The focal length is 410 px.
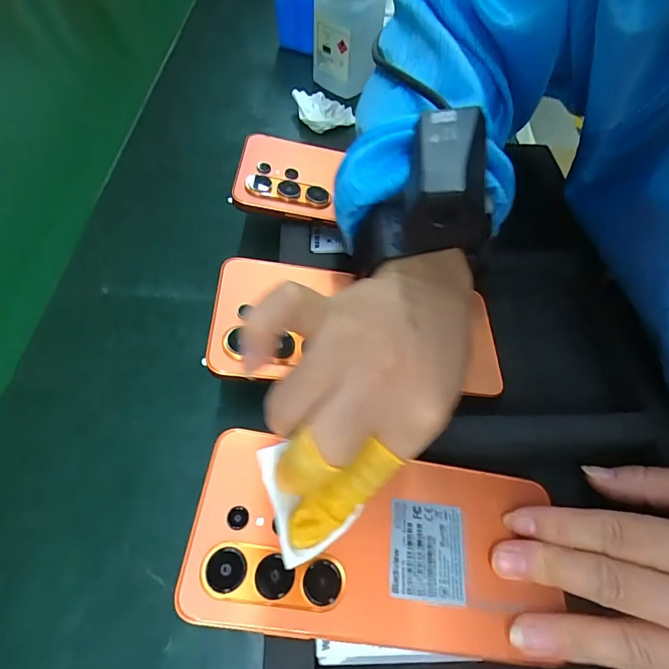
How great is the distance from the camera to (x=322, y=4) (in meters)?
0.37

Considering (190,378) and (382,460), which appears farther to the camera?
(190,378)

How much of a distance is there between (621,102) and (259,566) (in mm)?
273

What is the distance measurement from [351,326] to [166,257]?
21.3 centimetres

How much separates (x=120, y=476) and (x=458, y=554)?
181 millimetres

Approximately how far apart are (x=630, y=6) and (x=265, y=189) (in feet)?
0.68

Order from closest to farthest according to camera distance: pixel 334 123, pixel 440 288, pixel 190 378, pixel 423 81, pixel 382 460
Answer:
pixel 382 460, pixel 440 288, pixel 423 81, pixel 190 378, pixel 334 123

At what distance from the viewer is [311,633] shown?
0.534 ft

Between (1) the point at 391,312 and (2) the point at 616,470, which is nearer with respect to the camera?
(1) the point at 391,312

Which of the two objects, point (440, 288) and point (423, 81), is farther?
point (423, 81)

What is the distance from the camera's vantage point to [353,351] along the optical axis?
0.16 metres

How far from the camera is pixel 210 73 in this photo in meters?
0.45

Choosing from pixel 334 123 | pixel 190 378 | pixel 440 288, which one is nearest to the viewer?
pixel 440 288

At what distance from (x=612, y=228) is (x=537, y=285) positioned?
0.175ft

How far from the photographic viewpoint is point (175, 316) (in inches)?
11.24

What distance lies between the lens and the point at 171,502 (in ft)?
0.73

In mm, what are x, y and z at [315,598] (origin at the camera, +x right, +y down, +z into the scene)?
(-8, 107, 166)

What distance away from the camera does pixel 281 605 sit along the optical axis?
164mm

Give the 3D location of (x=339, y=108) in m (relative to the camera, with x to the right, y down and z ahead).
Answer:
(0.004, -0.223, 0.402)

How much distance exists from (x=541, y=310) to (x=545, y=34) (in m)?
0.15

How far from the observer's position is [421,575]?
0.591 ft

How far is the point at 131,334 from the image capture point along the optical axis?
277mm

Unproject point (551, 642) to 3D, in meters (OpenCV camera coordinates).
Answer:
(0.089, 0.126, 0.168)
